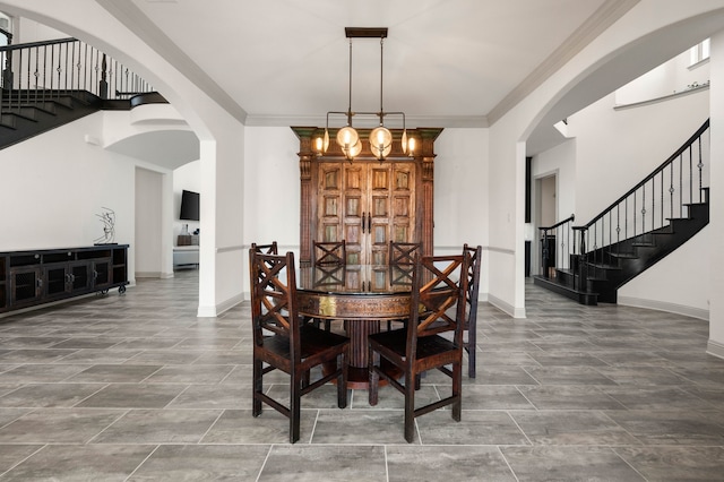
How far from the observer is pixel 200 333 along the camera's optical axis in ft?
11.8

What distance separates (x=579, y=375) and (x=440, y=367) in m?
1.39

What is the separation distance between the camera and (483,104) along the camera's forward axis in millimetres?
4727

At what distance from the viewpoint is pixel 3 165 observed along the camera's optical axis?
4332 mm

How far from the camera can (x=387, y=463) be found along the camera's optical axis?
1581 millimetres

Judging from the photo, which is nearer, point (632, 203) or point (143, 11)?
point (143, 11)

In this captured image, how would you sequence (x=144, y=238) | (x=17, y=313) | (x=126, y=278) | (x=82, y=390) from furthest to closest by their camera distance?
(x=144, y=238), (x=126, y=278), (x=17, y=313), (x=82, y=390)

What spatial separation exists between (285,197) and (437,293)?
3907 millimetres

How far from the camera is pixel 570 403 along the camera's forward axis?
7.02ft

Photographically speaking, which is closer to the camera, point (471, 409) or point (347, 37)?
point (471, 409)

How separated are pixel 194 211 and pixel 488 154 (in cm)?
782

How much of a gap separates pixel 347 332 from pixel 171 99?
308cm

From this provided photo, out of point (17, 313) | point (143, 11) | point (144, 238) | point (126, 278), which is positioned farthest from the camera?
point (144, 238)

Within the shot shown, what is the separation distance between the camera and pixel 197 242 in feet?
31.2

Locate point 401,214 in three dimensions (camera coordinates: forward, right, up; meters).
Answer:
(4.90, 0.56, 0.38)

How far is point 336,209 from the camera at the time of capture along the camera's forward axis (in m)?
4.90

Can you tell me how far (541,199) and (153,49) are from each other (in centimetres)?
836

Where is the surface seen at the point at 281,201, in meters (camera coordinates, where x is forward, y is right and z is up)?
(5.30, -1.26, 0.61)

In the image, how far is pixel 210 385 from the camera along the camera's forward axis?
7.77ft

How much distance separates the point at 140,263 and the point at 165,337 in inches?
215

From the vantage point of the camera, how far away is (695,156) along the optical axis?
4.85 m

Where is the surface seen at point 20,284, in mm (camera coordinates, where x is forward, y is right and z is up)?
(4133, -4137, -528)

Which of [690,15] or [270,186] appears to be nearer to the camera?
[690,15]
